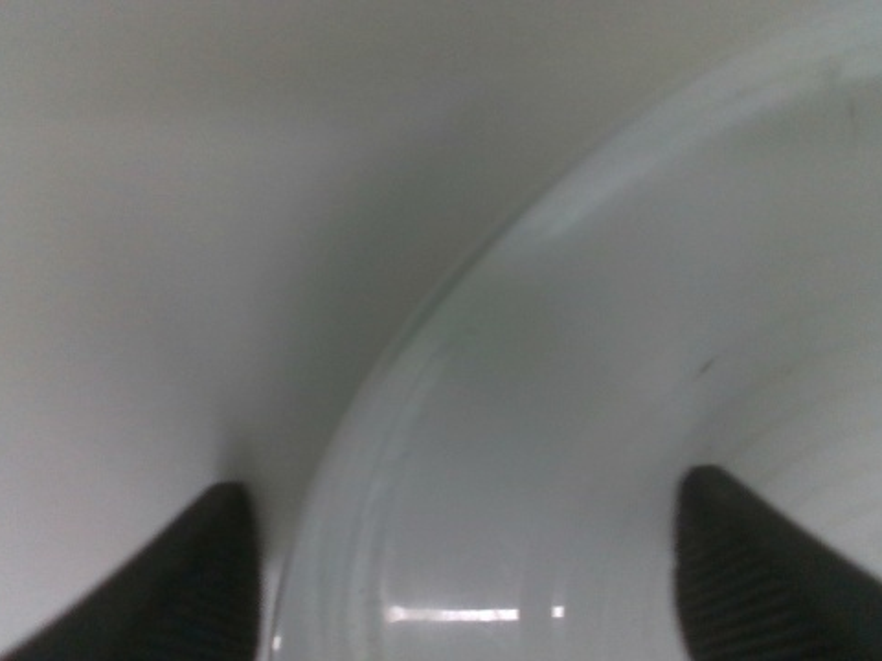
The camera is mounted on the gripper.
* **required lateral move for the white bowl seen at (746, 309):** right
* **Up/down (gripper camera) from the tool axis to the white bowl:** up
